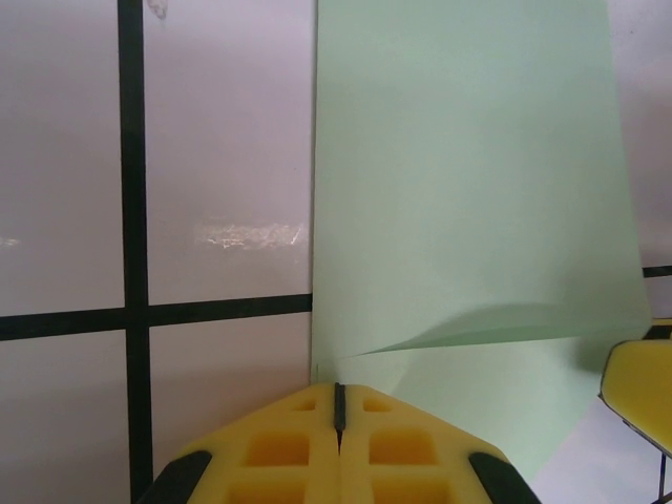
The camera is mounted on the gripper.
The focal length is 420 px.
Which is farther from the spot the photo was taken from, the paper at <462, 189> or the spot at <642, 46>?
spot at <642, 46>
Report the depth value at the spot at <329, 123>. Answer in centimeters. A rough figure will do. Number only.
9
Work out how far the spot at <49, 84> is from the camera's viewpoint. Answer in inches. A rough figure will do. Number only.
3
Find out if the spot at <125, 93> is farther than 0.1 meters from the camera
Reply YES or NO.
NO
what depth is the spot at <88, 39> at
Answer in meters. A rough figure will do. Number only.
0.07
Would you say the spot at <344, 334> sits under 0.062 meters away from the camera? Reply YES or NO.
NO
